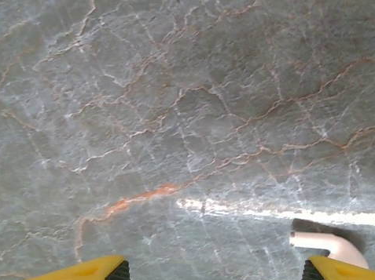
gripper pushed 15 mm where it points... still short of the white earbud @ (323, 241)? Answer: Yes.
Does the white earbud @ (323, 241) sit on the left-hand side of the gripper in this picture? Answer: No.
